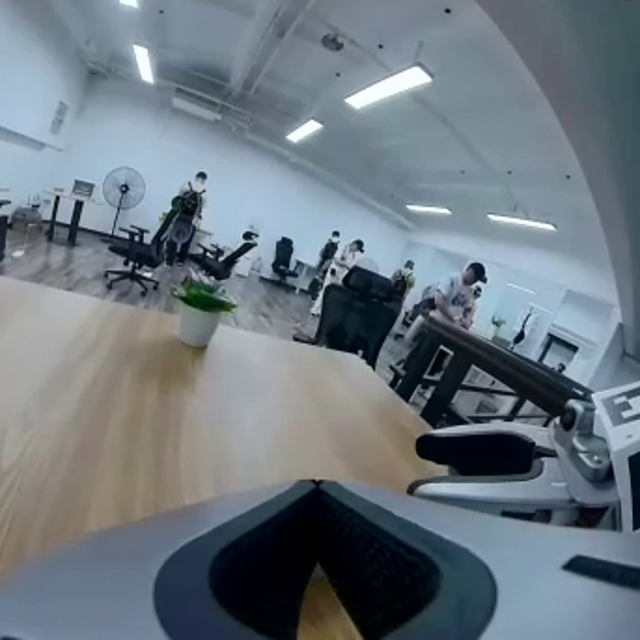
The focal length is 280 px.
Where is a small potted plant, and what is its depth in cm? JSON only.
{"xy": [204, 303], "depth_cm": 56.5}
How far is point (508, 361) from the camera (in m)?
0.662
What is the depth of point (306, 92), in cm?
360.5
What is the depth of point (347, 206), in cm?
604.6
